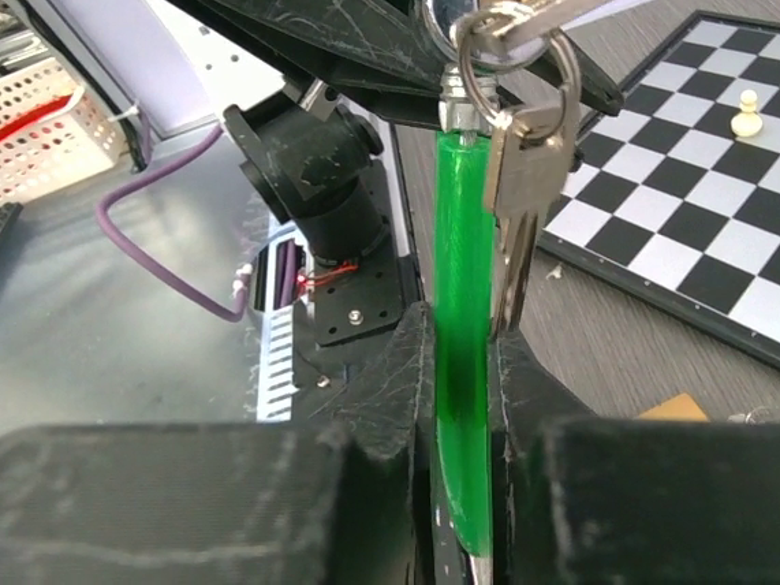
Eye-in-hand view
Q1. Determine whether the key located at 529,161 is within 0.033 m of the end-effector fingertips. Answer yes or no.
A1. no

